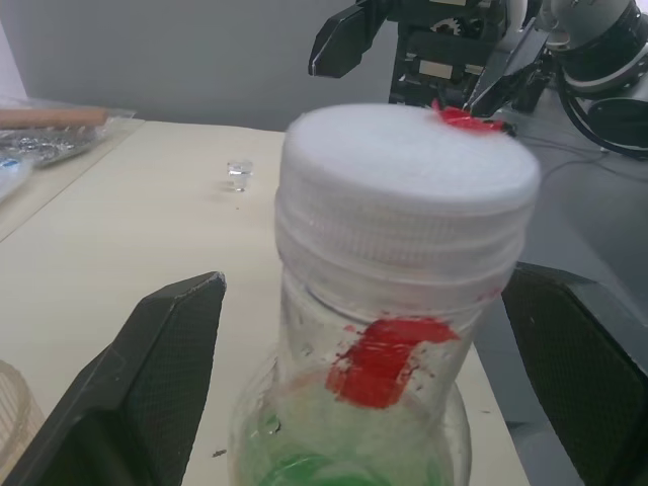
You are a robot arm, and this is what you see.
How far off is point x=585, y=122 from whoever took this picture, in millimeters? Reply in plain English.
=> The distance from the camera to point x=585, y=122 is 311 mm.
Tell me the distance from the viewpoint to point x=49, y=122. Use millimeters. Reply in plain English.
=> Point x=49, y=122 sits 495 mm from the camera.
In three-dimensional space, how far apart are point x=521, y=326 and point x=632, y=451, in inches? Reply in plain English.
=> In the real scene, point x=521, y=326 and point x=632, y=451 are separated by 1.1 in, point to point.
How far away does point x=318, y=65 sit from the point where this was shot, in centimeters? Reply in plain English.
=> In camera coordinates, point x=318, y=65 has a depth of 18.9 cm.
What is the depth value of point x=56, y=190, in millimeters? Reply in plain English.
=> The range from the camera to point x=56, y=190 is 411 mm.
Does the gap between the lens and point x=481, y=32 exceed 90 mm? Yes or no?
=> Yes
